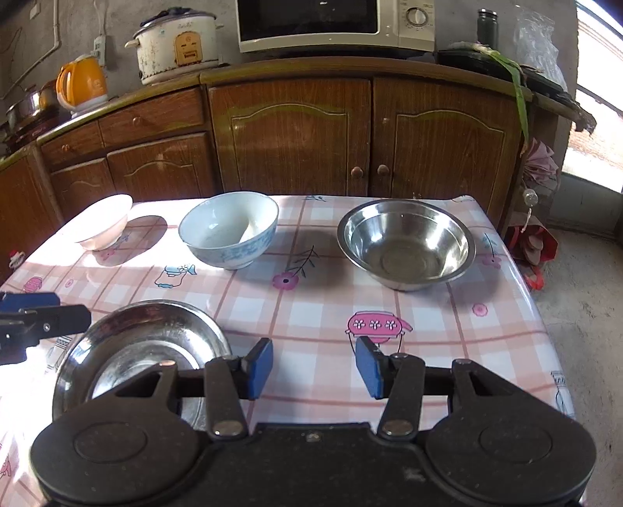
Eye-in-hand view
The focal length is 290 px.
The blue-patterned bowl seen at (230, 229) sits 39.1 centimeters from the camera.
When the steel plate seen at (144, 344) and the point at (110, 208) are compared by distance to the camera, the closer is the steel plate seen at (144, 344).
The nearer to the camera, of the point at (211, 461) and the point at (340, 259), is the point at (211, 461).
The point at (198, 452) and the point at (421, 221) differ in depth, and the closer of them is the point at (198, 452).
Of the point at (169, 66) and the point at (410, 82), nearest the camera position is the point at (410, 82).
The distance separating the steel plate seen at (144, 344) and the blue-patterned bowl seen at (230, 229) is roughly 19.5 centimeters.
